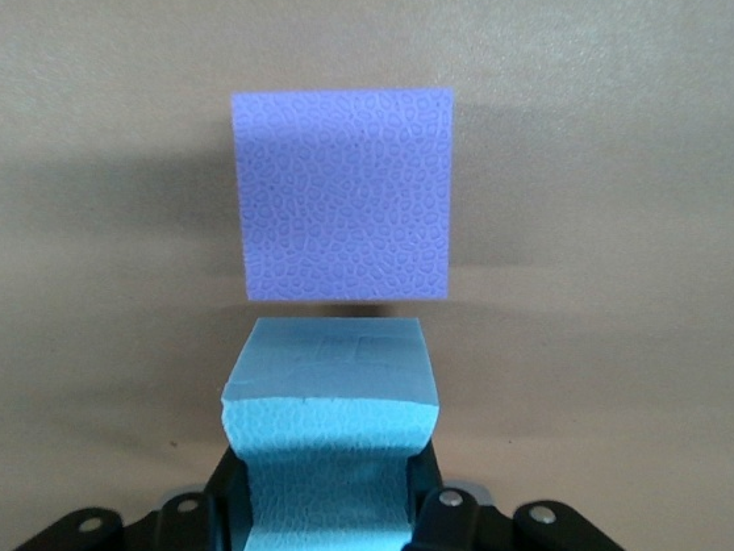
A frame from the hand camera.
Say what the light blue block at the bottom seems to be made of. Soft foam
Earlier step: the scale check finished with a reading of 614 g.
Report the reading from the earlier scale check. The scale check read 614 g.
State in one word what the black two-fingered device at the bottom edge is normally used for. Gripping
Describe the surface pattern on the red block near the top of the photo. The block near the top is purple, not red, and it has a pebbled, leather-like pattern.
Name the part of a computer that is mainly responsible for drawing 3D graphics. The graphics card (GPU)
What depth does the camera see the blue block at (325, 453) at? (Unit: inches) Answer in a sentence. The blue block at (325, 453) sits about 5 in away.
